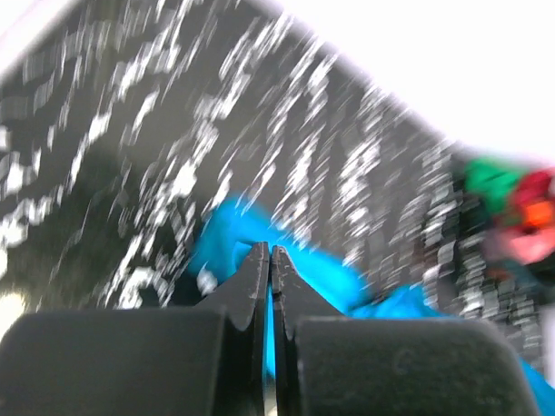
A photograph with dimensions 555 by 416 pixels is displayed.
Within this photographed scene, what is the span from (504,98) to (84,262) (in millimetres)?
782

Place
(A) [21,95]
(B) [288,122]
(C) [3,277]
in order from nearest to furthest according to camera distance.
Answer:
(C) [3,277] < (A) [21,95] < (B) [288,122]

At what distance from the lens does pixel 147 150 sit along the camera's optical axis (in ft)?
1.556

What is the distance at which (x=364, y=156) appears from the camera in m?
0.682

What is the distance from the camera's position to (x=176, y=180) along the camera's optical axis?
48.2 centimetres

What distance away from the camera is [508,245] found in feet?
2.181

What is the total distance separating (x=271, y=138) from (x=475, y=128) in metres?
0.493

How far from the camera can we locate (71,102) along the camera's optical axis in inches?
17.47

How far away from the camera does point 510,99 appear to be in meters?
0.689

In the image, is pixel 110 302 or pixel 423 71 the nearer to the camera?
pixel 110 302

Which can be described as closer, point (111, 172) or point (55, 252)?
point (55, 252)

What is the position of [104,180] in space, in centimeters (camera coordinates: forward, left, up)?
(43.5, 21.4, 3.4)

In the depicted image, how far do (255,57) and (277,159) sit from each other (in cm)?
19.6

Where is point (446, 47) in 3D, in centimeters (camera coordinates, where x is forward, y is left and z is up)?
(63.8, -30.7, 29.2)

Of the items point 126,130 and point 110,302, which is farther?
point 126,130

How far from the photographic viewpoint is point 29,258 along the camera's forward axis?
0.373 m

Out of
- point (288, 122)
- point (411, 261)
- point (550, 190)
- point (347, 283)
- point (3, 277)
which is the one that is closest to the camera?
point (3, 277)

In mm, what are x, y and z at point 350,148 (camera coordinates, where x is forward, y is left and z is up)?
(669, -137, 112)

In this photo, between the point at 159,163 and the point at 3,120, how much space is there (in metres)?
0.178

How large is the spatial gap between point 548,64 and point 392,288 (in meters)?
0.477

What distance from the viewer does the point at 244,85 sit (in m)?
0.591

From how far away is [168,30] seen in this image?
54.9 centimetres

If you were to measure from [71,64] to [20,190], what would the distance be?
7.25 inches
